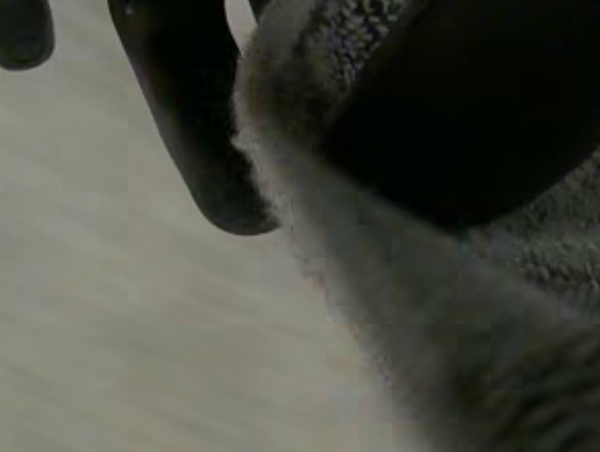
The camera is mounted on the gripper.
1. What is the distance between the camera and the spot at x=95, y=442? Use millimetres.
Close to 531mm.
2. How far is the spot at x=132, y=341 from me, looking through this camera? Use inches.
Looks like 21.8in.
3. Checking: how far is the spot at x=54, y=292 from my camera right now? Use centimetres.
I'd say 54.3cm.
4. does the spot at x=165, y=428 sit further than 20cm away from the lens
yes
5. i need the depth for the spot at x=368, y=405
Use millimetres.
610mm, roughly.
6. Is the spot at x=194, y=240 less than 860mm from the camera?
yes
